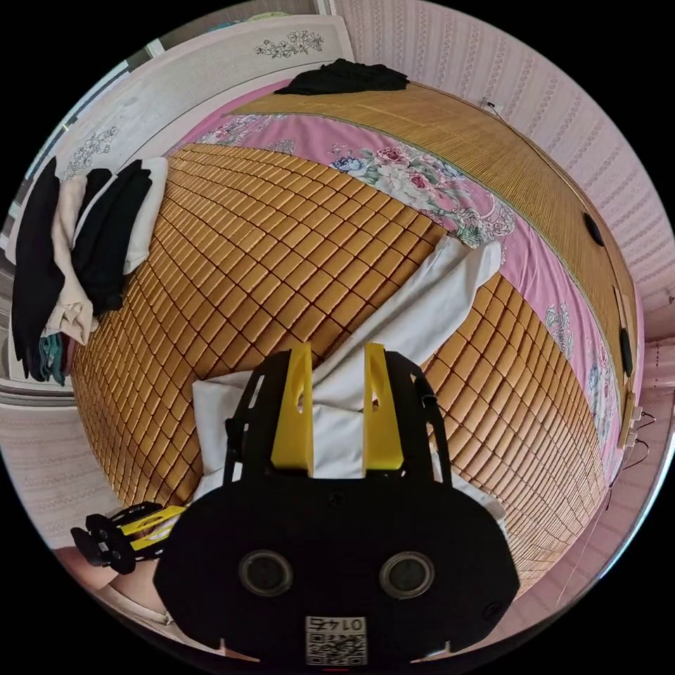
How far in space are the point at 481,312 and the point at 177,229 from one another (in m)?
0.525

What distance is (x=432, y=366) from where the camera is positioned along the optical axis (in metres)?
0.209

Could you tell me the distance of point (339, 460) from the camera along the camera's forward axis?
0.634ft

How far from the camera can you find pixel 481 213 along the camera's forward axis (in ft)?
0.781

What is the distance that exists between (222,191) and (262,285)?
0.830 ft

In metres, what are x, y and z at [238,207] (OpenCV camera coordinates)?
(-0.167, -0.228, 0.259)

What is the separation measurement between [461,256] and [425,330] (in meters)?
0.129

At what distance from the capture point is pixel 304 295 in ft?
0.755

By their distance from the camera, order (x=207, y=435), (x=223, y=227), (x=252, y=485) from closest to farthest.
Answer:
(x=252, y=485)
(x=207, y=435)
(x=223, y=227)

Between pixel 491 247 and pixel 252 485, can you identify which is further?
pixel 491 247

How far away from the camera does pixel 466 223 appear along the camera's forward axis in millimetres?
236

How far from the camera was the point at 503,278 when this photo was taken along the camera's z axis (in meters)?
0.220

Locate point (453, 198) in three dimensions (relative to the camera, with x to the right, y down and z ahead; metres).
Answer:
(0.194, -0.245, 0.246)

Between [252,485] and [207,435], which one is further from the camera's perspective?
[207,435]

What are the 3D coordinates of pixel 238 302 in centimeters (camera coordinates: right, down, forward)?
(-12.8, -5.3, 23.2)

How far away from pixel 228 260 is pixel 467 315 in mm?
327

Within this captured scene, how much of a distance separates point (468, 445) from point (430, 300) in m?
0.184

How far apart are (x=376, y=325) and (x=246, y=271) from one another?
0.184 metres

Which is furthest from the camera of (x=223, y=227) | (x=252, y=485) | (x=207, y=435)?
(x=223, y=227)

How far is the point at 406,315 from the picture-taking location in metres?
0.212

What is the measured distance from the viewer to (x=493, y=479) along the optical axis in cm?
18.0

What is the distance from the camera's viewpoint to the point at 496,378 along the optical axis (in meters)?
0.203

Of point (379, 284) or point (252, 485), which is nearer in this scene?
point (252, 485)
